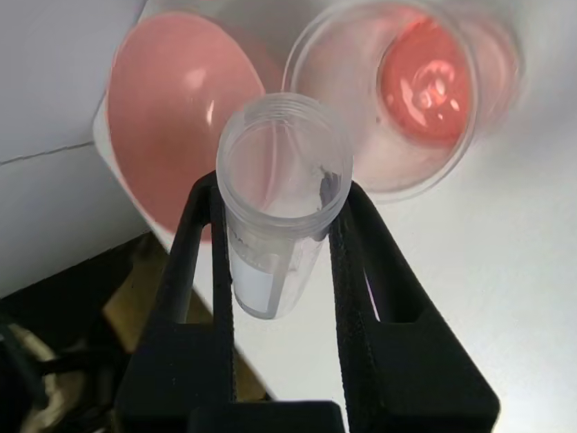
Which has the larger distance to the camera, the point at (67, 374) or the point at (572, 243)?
the point at (67, 374)
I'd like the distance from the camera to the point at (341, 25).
about 11.1 inches
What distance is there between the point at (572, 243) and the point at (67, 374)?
about 43.8 inches
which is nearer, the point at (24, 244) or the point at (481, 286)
the point at (481, 286)
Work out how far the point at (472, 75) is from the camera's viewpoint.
about 9.7 inches
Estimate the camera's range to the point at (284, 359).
about 16.2 inches
